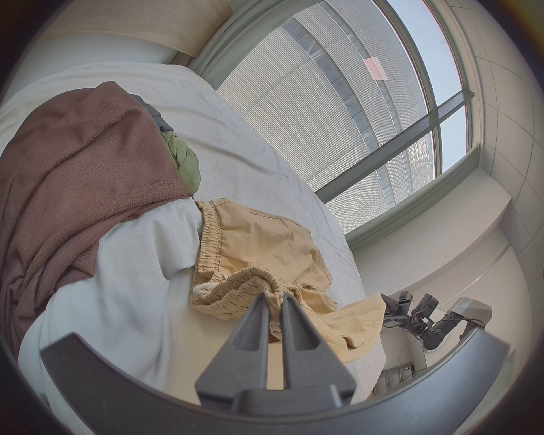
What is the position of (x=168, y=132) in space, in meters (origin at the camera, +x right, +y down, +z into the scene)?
(-0.172, -0.143, 0.191)

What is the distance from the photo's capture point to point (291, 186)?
0.776 m

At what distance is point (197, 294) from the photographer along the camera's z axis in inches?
5.38

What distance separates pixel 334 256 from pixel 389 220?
1.413 meters

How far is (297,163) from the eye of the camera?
1278mm

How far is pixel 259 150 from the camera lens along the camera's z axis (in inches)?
27.09

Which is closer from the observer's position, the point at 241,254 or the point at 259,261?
the point at 241,254

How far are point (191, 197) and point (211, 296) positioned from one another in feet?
0.524

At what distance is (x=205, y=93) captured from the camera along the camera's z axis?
566 millimetres

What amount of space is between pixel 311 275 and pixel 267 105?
1.138 m

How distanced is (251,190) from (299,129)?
3.154 feet

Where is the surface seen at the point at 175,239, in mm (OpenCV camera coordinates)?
(-108, 24, 145)

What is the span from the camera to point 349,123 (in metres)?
1.048

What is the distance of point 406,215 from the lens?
59.46 inches

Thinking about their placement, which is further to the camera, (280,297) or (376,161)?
(376,161)

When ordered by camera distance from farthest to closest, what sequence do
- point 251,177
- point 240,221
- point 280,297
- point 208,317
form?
point 251,177 → point 240,221 → point 208,317 → point 280,297

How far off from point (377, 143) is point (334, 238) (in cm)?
111.2

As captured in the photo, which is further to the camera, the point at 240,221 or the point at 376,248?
the point at 376,248

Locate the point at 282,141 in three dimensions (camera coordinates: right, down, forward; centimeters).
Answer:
(9.1, -63.3, 112.8)

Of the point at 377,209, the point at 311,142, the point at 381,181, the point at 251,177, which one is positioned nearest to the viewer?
the point at 251,177

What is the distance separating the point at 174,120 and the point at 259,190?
1.034 feet

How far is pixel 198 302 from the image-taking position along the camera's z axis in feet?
0.453

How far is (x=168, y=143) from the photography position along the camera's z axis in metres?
0.187
